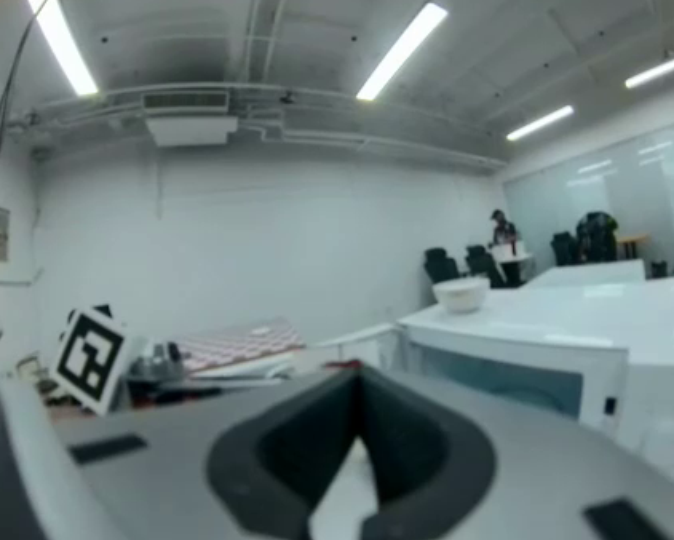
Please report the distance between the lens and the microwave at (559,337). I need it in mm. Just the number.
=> 197
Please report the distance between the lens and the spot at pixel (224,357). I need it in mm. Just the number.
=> 1224
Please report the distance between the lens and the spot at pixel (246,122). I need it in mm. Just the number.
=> 2463
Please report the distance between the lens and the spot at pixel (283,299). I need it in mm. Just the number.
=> 2982
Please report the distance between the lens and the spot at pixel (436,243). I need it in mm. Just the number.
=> 3847
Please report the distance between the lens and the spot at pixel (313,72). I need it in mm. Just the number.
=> 2616
